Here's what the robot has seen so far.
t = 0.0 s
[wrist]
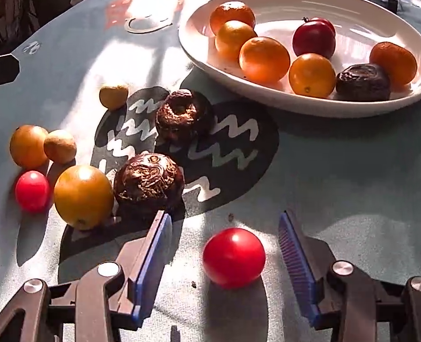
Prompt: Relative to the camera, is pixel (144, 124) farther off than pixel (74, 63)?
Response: nope

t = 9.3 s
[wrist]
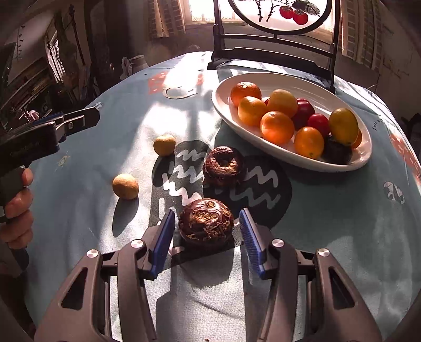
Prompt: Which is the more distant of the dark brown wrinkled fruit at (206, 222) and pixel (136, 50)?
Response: pixel (136, 50)

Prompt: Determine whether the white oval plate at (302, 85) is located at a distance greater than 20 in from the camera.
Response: nope

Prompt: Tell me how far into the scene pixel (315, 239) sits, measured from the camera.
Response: 4.3 in

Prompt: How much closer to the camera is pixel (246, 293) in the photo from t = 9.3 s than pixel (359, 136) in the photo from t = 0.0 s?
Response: 3.1 in

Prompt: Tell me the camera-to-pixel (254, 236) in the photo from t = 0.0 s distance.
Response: 4.8 in

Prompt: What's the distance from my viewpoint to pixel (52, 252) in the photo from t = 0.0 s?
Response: 6.0 in

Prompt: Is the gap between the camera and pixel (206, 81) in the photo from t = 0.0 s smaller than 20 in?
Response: yep

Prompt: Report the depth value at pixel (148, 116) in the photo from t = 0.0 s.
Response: 8.5 in

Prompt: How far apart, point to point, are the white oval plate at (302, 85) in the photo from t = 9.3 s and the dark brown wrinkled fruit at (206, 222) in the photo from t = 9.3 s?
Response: 12.7 in

